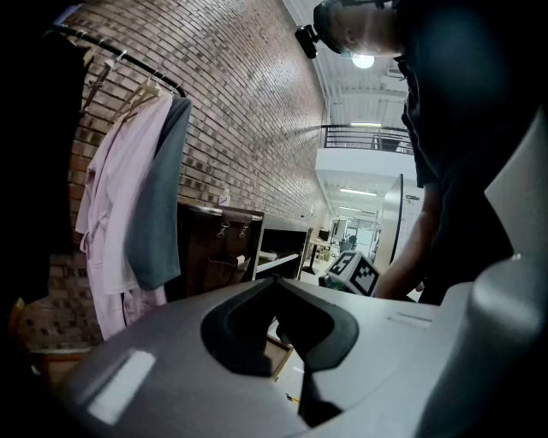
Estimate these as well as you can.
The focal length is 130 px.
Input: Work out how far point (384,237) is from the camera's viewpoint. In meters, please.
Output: 1.44 metres
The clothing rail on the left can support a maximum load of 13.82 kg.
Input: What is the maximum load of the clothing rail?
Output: 13.82 kg
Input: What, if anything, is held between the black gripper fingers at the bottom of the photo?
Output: The gripper does not appear to be holding anything.
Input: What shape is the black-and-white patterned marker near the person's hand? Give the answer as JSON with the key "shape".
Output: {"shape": "square"}
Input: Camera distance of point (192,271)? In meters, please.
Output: 0.40 metres
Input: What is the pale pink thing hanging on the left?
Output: It is a piece of clothing on a hanger.
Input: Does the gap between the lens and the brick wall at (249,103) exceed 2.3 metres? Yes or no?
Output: no
